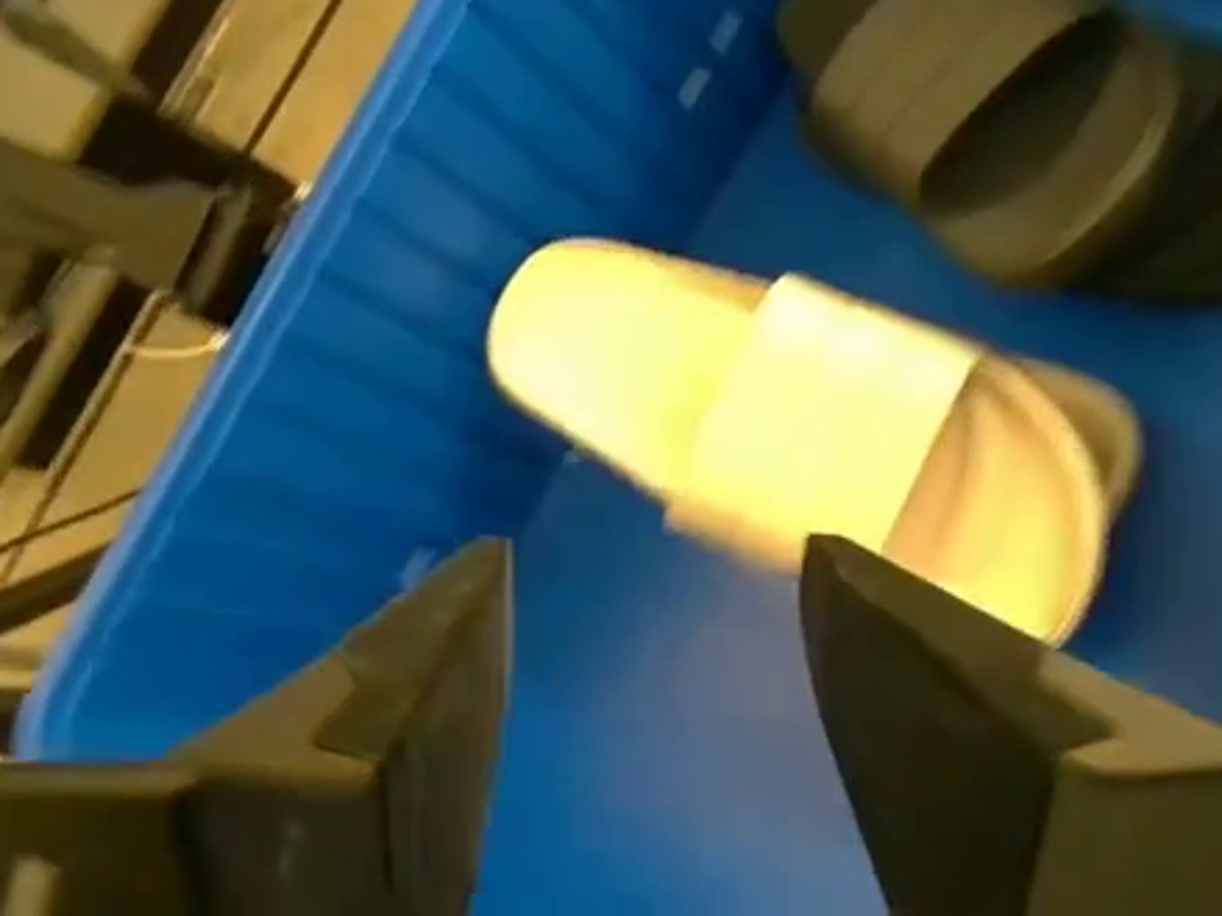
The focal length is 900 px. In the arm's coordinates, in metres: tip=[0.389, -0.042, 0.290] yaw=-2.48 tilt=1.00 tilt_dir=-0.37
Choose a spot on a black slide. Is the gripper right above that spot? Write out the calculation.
Black slide: pixel (1067, 107)
Going straight down, the gripper lands at: (1119, 743)
Offset right in the picture: about 0.045 m (measured parallel to the ground, though from here the point appears left of the landing spot)
Offset up in the picture: about 0.189 m
Picture right, in the arm's axes = (cos(yaw), sin(yaw)) = (cos(-2.48), sin(-2.48)) = (-0.789, -0.614)
Picture up, in the arm's axes = (-sin(yaw), cos(yaw)) = (0.614, -0.789)
Move = offset right * picture right + offset up * picture up = 0.045 * (-0.789, -0.614) + 0.189 * (0.614, -0.789) = (0.081, -0.177) m
Goal = tip + move = (0.389, -0.042) + (0.081, -0.177) = (0.470, -0.219) m
Length of the move = sqrt(0.081^2 + (-0.177)^2) = 0.195 m
Lined up (within 0.02 m)? 0.195 >= 0.02, so no
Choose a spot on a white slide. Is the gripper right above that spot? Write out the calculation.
White slide: pixel (816, 430)
Going straight down, the gripper lands at: (1119, 743)
Offset right in the picture: about -0.043 m
Offset up in the picture: about 0.087 m
Picture right, in the arm's axes = (cos(yaw), sin(yaw)) = (cos(-2.48), sin(-2.48)) = (-0.789, -0.614)
Picture up, in the arm's axes = (-sin(yaw), cos(yaw)) = (0.614, -0.789)
Move = offset right * picture right + offset up * picture up = -0.043 * (-0.789, -0.614) + 0.087 * (0.614, -0.789) = (0.087, -0.042) m
Goal = tip + move = (0.389, -0.042) + (0.087, -0.042) = (0.476, -0.084) m
Length of the move = sqrt(0.087^2 + (-0.042)^2) = 0.097 m
Lined up (within 0.02 m)? 0.097 >= 0.02, so no
